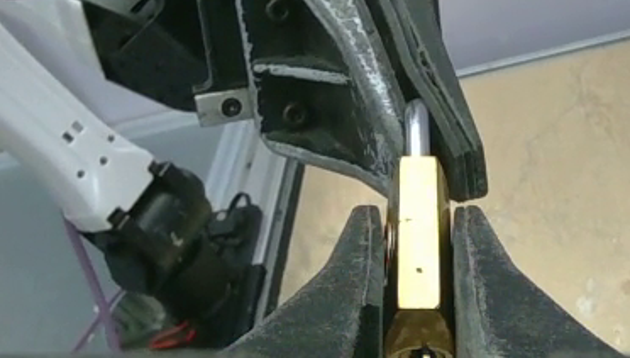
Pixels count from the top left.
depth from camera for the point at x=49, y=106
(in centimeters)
Its depth is about 53.3 centimeters.
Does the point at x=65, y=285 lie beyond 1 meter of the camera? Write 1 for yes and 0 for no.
0
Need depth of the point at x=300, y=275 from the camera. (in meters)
That's 0.664 meters.
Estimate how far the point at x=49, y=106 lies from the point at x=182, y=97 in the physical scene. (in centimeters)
22.1 centimeters or so.
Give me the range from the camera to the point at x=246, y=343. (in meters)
Its depth is about 0.085 meters.
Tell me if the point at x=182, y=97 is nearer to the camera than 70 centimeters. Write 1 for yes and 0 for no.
1
